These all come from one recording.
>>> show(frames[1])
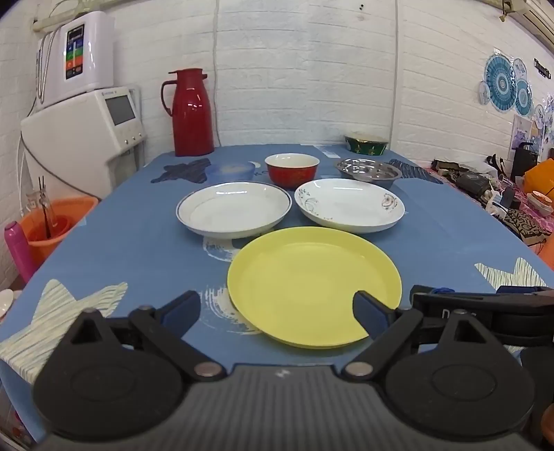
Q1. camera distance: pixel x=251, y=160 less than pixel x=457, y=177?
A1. yes

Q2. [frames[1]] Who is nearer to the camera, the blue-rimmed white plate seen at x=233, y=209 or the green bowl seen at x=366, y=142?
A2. the blue-rimmed white plate

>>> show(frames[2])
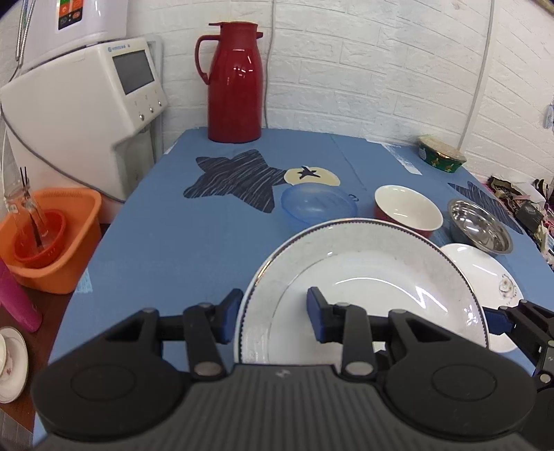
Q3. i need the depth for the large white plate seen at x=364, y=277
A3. about 16.8 cm

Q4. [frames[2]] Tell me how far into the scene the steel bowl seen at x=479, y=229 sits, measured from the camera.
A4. about 37.1 cm

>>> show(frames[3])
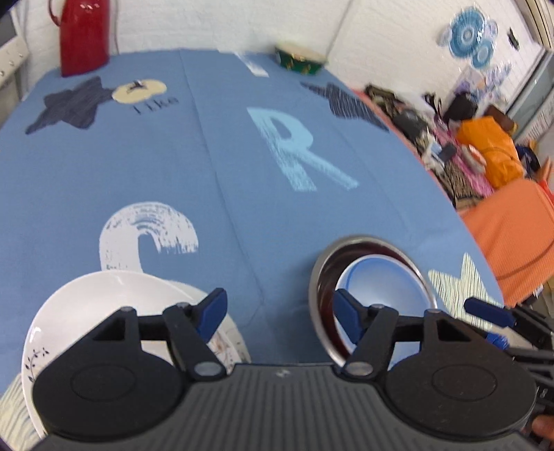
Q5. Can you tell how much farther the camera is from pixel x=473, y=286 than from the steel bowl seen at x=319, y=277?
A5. about 12.9 cm

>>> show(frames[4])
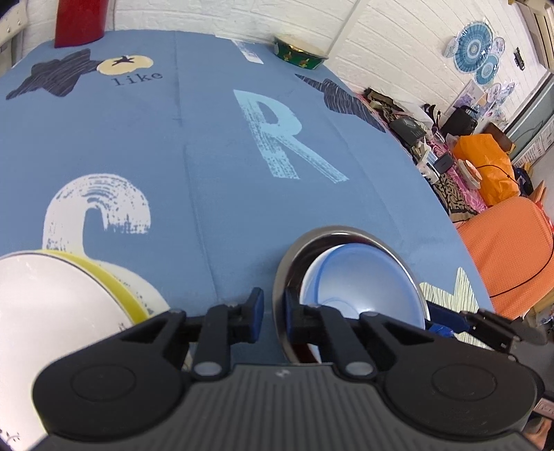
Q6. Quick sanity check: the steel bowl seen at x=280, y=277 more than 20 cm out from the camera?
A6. no

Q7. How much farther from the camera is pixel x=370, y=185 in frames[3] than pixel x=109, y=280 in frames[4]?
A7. 24.0 cm

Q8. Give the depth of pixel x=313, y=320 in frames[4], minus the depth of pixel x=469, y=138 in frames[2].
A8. -59.4 cm

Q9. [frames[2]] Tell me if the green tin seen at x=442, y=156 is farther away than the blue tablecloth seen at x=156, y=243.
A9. yes

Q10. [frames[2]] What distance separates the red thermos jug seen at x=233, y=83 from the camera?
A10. about 49.9 cm

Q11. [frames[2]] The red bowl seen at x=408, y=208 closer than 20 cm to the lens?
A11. no

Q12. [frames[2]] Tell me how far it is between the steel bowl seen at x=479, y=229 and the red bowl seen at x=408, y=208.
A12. about 16.1 cm

